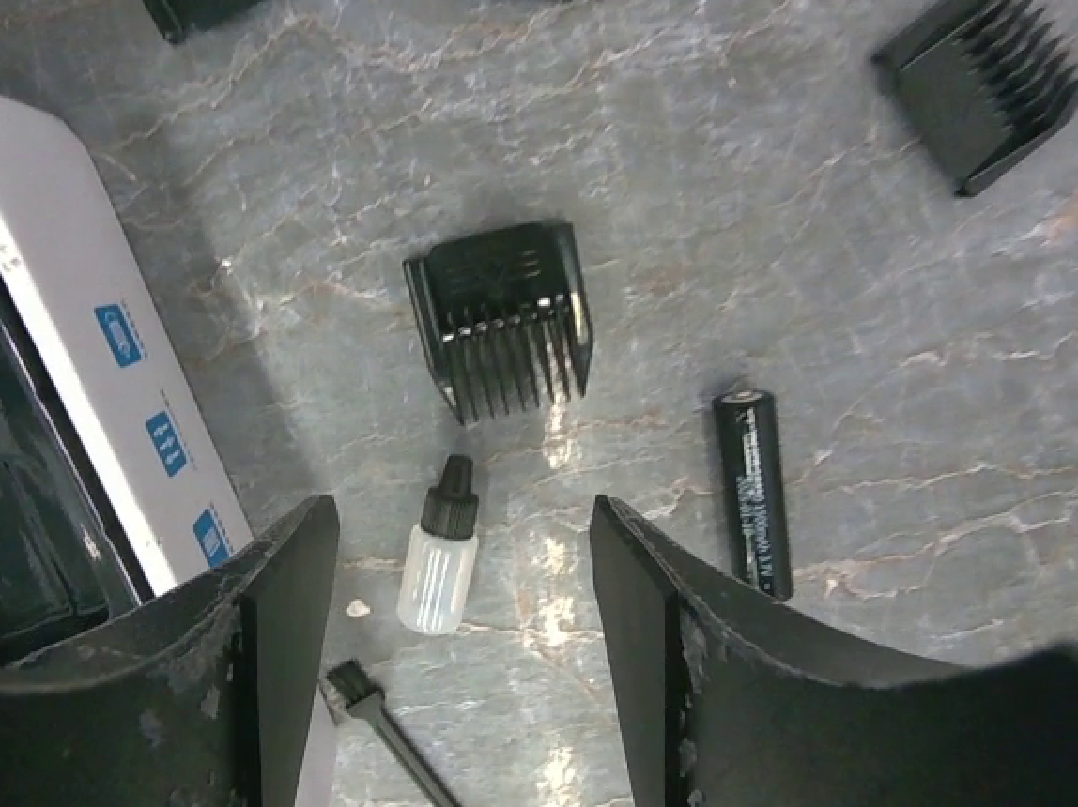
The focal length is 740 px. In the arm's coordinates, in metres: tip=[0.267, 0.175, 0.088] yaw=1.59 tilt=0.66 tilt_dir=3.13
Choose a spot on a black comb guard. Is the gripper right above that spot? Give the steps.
Black comb guard: pixel (979, 76)
Going straight down, the gripper lands at: (461, 427)
Error right in the image ≈ 0.146 m
Error up in the image ≈ 0.099 m
Image right, in the arm's axes = (cos(yaw), sin(yaw)) = (cos(1.59), sin(1.59)) = (-0.019, 1.000)
Image up, in the arm's axes = (-sin(yaw), cos(yaw)) = (-1.000, -0.019)
Move = error right × image right + error up × image up = 0.146 × (-0.019, 1.000) + 0.099 × (-1.000, -0.019) = (-0.102, 0.144) m
New position = tip + move = (0.267, 0.175) + (-0.102, 0.144) = (0.165, 0.319) m
Distance to move = √((-0.102)² + 0.144²) = 0.176 m
Lined up (within 0.02 m)? 0.176 ≥ 0.02, so no
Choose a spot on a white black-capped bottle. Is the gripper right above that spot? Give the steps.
White black-capped bottle: pixel (442, 550)
Going straight down, the gripper lands at: (461, 427)
Error right in the image ≈ -0.006 m
Error up in the image ≈ -0.034 m
Image right, in the arm's axes = (cos(yaw), sin(yaw)) = (cos(1.59), sin(1.59)) = (-0.019, 1.000)
Image up, in the arm's axes = (-sin(yaw), cos(yaw)) = (-1.000, -0.019)
Move = error right × image right + error up × image up = -0.006 × (-0.019, 1.000) + (-0.034) × (-1.000, -0.019) = (0.034, -0.005) m
New position = tip + move = (0.267, 0.175) + (0.034, -0.005) = (0.301, 0.170) m
Distance to move = √(0.034² + (-0.005)²) = 0.034 m
Lined up (within 0.02 m)? 0.034 ≥ 0.02, so no
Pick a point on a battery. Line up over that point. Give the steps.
Battery: pixel (746, 413)
Going straight down, the gripper lands at: (461, 427)
Error right in the image ≈ 0.083 m
Error up in the image ≈ 0.005 m
Image right, in the arm's axes = (cos(yaw), sin(yaw)) = (cos(1.59), sin(1.59)) = (-0.019, 1.000)
Image up, in the arm's axes = (-sin(yaw), cos(yaw)) = (-1.000, -0.019)
Move = error right × image right + error up × image up = 0.083 × (-0.019, 1.000) + 0.005 × (-1.000, -0.019) = (-0.007, 0.083) m
New position = tip + move = (0.267, 0.175) + (-0.007, 0.083) = (0.260, 0.258) m
Distance to move = √((-0.007)² + 0.083²) = 0.083 m
Lined up before the move (within 0.02 m)? 0.083 ≥ 0.02, so no
